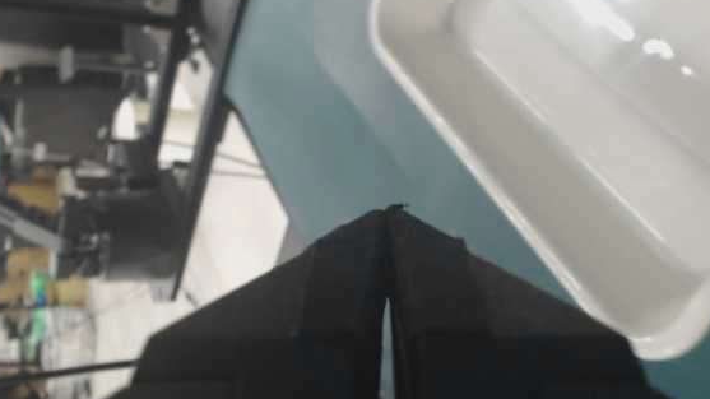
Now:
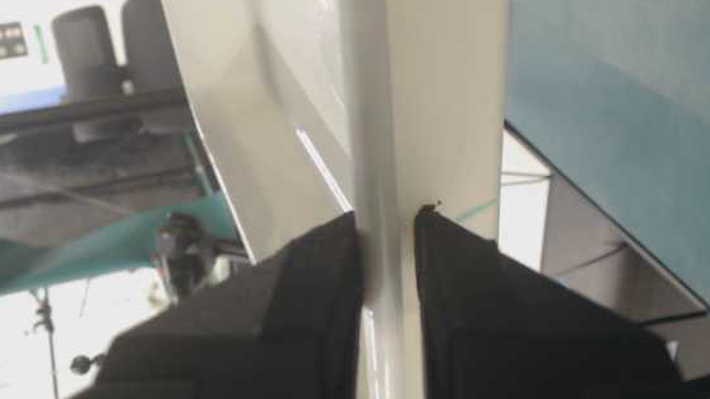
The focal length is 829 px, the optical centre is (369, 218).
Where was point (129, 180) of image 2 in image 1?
out of view
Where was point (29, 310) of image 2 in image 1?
out of view
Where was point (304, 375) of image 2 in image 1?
on the gripper
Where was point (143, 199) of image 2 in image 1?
out of view
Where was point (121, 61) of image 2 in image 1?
out of view
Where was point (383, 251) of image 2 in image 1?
moved
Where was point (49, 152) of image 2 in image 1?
out of view
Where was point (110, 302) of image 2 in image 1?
out of view
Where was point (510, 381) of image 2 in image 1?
on the gripper
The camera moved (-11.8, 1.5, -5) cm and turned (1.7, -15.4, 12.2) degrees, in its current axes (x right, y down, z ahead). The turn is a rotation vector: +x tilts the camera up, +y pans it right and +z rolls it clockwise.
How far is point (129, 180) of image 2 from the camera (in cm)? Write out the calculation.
Same point in image 1: out of view, so can't triangulate
Depth ≈ 274.0 cm
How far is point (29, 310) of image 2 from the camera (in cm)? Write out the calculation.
Same point in image 1: out of view, so can't triangulate
Depth ≈ 273.7 cm
